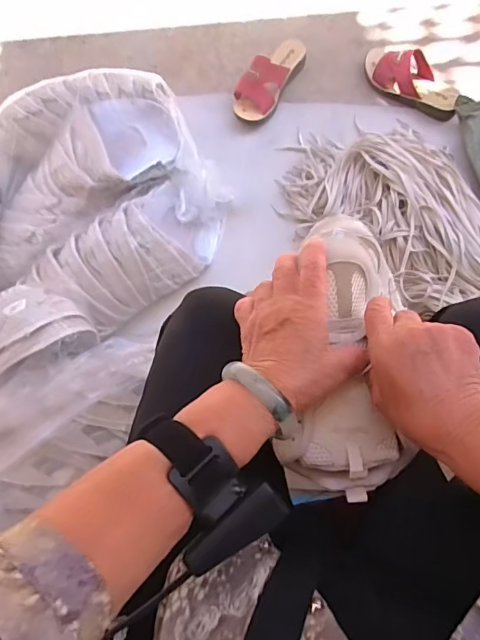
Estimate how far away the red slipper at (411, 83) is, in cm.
99.8
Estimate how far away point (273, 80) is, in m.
0.969
